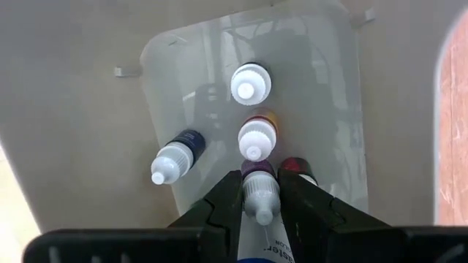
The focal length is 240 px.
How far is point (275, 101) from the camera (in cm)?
13.3
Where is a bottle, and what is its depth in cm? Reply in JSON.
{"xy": [178, 156], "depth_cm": 11.3}
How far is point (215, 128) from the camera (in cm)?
14.3
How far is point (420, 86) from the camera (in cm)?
12.1
